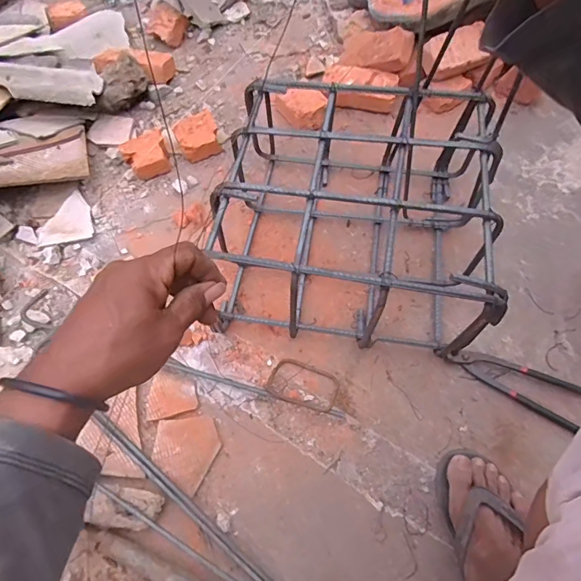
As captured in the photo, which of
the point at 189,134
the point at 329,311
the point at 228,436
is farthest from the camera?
the point at 189,134

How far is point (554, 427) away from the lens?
63.2 cm

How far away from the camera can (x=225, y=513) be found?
0.607m

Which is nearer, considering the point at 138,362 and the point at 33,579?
the point at 33,579

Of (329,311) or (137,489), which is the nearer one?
(137,489)

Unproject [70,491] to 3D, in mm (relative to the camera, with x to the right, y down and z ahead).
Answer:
(-118, 108, 235)

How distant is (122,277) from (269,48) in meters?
0.950

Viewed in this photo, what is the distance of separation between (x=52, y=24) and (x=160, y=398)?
3.154 feet

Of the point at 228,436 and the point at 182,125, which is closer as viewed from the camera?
the point at 228,436

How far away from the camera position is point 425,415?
0.660 metres

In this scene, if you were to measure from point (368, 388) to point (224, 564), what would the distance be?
0.313 m

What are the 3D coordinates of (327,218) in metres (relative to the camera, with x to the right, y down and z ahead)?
(0.068, -0.133, 0.813)

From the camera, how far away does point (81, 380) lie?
0.246 metres

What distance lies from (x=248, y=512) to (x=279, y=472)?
0.217 ft

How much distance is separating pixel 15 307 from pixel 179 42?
0.711 m

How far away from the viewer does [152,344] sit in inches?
10.85

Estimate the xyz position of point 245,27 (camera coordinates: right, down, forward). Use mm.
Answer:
(-108, -634, 1058)

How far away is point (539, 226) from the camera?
806mm

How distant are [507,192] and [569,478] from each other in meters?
0.683

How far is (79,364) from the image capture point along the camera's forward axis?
9.73 inches

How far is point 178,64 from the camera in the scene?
1.021 m

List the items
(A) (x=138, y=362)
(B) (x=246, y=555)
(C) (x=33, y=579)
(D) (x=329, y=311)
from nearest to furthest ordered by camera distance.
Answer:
1. (C) (x=33, y=579)
2. (A) (x=138, y=362)
3. (B) (x=246, y=555)
4. (D) (x=329, y=311)

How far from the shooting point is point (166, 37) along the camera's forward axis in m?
1.025
